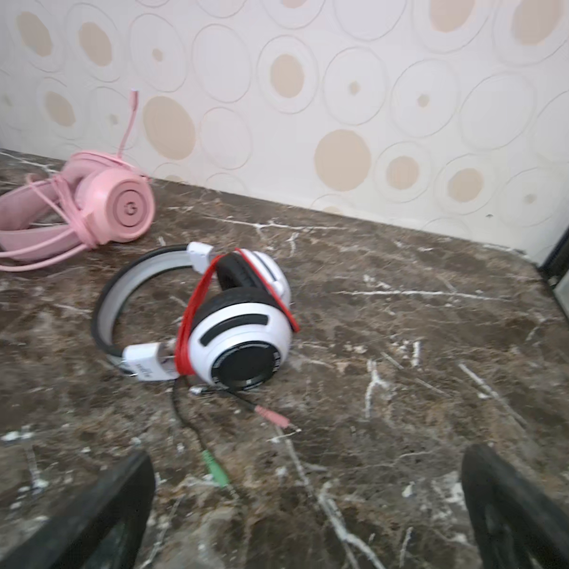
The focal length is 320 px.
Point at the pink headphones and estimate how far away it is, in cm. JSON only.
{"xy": [99, 188], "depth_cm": 42.9}
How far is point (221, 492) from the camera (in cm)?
26.5
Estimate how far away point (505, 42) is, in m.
0.445
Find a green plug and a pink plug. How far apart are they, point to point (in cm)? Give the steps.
Green plug: pixel (216, 471), depth ≈ 27.7 cm
Pink plug: pixel (279, 419), depth ≈ 31.4 cm
Offset in the image plane ≈ 5.8 cm
Depth offset = 31.4 - 27.7 = 3.7 cm
Straight-line distance = sqrt(offset in the image plane^2 + depth offset^2) = sqrt(5.8^2 + 3.7^2) = 6.9 cm
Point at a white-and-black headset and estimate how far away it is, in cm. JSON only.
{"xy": [235, 333], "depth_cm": 27.8}
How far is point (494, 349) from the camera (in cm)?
41.7
